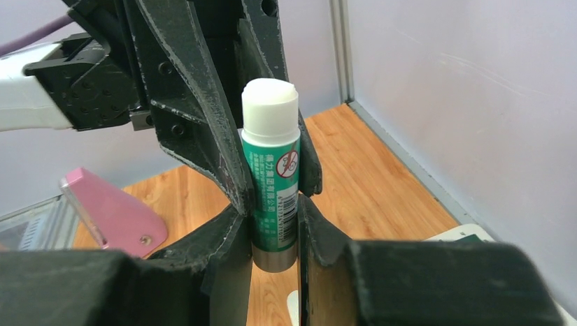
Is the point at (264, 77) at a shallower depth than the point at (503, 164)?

yes

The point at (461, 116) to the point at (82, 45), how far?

about 18.5 inches

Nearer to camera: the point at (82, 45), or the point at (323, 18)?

the point at (82, 45)

